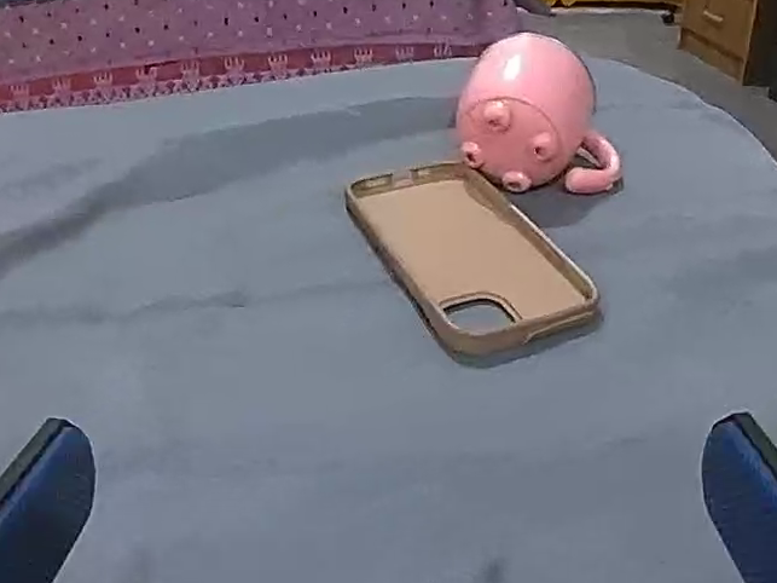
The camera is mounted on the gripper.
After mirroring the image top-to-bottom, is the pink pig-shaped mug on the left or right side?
Right
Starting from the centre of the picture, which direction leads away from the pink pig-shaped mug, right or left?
Left
